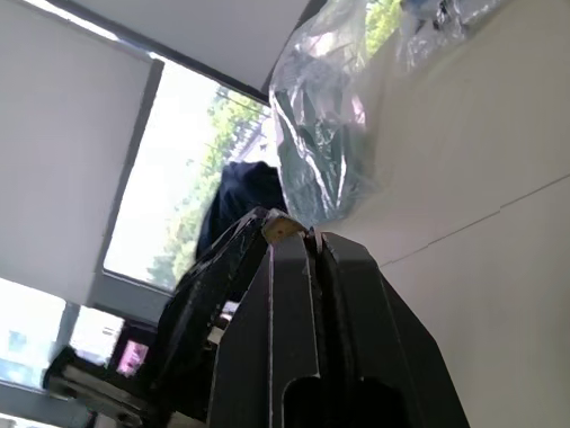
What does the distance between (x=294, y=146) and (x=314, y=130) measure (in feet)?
0.11

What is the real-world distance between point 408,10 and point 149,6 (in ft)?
2.15

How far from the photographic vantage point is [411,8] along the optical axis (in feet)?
1.51

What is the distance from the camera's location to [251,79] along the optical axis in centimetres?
104.2

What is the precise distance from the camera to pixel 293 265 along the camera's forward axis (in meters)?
0.08

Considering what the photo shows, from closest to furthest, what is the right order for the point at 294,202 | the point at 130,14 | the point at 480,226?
the point at 480,226 → the point at 294,202 → the point at 130,14

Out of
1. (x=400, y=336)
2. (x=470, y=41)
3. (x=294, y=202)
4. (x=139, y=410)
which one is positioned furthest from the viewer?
(x=294, y=202)

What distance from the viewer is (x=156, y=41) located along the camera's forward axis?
3.439 ft

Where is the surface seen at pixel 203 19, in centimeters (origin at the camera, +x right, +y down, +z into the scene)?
(-16.5, -39.3, 89.6)

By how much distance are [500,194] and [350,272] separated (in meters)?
0.27

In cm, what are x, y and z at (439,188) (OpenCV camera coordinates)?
(13.2, -2.1, 38.0)

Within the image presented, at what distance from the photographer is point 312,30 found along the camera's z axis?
1.838 ft

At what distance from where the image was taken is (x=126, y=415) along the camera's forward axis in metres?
0.12

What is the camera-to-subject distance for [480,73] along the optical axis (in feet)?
1.26

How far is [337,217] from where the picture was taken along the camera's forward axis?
0.52 metres

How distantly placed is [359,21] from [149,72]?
34.67 inches

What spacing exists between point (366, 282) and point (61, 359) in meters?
0.11

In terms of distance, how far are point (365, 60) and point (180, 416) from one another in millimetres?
464

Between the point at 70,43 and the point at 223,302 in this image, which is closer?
the point at 223,302

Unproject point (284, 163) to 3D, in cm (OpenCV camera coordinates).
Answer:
(-0.1, -6.4, 56.9)

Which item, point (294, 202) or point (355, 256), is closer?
point (355, 256)

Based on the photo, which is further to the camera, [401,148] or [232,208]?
[232,208]

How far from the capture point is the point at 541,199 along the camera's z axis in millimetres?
271
